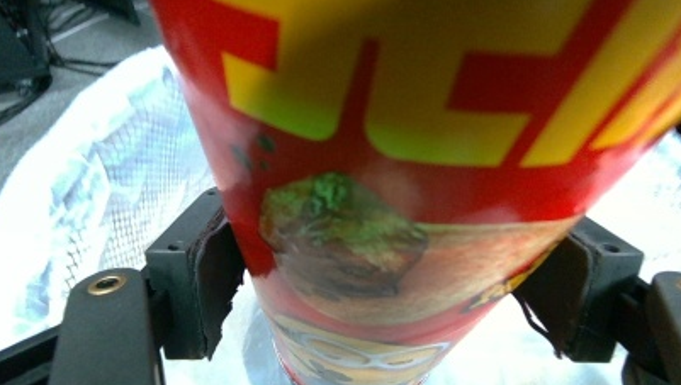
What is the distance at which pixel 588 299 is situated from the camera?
7.2cm

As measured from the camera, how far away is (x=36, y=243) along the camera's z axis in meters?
0.10

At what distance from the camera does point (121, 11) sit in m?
1.42

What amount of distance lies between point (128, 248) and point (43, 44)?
171.3cm

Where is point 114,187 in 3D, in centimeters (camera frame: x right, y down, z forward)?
(-8.6, -0.2, 13.9)

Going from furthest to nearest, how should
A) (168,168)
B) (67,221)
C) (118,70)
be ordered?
(168,168) > (118,70) > (67,221)

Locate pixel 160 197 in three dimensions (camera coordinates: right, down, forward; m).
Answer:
(-0.083, 0.002, 0.169)

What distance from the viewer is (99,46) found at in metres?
1.50

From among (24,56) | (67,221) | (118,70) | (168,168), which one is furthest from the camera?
(24,56)

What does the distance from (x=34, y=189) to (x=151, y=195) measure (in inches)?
2.11

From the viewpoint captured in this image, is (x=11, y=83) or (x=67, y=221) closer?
(x=67, y=221)

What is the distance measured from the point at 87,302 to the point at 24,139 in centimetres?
154.4

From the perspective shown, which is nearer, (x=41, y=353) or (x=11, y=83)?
(x=41, y=353)

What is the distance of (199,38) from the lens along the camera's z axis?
0.04 meters

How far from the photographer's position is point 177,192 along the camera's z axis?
0.18 meters

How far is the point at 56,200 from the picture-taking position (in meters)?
0.11

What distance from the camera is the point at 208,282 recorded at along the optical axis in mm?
74

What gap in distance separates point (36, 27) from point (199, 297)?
188.1cm

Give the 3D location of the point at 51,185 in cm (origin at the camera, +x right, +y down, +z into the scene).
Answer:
(-8.9, -0.2, 11.3)

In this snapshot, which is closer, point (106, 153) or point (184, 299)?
point (184, 299)

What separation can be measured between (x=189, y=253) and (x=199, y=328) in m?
0.02

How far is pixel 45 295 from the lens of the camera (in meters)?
0.10

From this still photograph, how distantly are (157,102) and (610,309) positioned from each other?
0.17 metres
